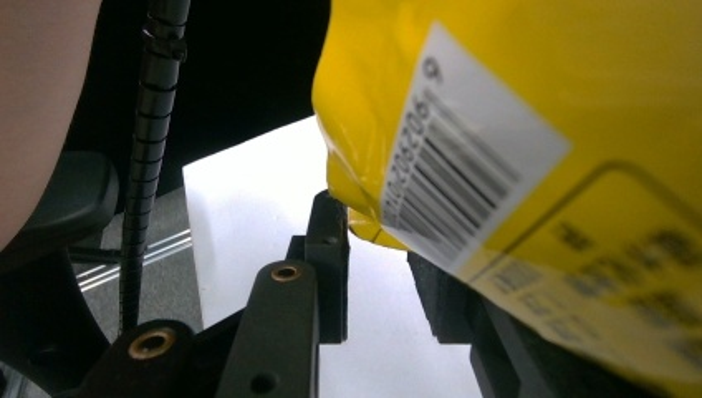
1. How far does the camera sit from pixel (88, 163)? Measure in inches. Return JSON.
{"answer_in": 9.7}
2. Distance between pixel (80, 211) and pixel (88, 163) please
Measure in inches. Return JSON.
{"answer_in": 2.0}
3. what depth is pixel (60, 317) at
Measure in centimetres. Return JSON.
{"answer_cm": 28.0}
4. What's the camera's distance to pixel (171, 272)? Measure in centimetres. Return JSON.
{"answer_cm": 111.3}
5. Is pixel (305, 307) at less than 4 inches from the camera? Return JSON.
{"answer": true}
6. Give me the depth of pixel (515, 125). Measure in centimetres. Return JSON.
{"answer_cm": 4.2}
